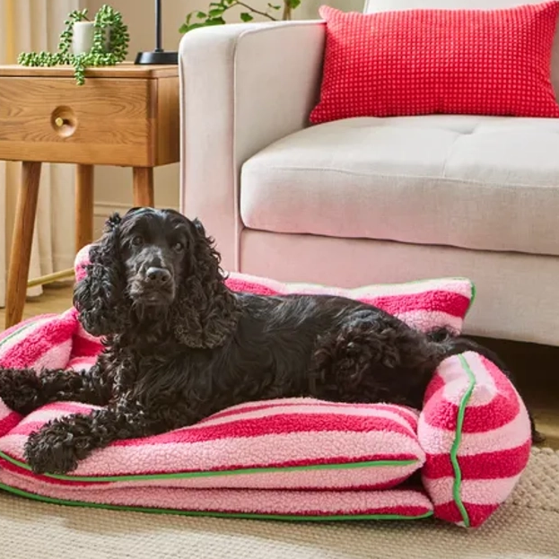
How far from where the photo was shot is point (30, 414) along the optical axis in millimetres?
1856

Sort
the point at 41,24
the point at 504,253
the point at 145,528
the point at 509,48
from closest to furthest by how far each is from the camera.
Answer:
1. the point at 145,528
2. the point at 504,253
3. the point at 509,48
4. the point at 41,24

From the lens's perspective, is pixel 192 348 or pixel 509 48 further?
pixel 509 48

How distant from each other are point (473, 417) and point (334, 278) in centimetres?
73

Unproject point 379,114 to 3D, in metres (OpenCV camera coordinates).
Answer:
(0.23, -0.38, 2.68)

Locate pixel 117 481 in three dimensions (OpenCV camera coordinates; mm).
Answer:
(-239, 299, 1687)

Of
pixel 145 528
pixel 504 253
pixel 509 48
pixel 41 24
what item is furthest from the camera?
pixel 41 24

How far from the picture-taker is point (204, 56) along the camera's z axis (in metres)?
2.38

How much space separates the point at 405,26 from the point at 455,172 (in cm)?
66

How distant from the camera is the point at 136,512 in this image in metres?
1.69

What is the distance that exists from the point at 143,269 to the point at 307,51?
116 cm

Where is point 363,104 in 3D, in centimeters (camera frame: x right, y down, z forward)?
(20, -41, 267)

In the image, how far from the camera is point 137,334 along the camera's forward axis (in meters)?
1.81

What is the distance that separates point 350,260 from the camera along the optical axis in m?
2.30

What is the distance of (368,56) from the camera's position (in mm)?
2675

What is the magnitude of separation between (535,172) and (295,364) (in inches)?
23.5

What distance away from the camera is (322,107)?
8.82 feet

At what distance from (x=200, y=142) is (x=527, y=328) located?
0.78 metres

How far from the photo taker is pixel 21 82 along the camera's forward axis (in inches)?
104

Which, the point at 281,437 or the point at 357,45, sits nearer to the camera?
the point at 281,437

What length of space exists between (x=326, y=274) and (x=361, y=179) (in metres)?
0.22

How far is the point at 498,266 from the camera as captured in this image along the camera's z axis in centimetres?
218

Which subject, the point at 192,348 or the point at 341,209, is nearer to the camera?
the point at 192,348
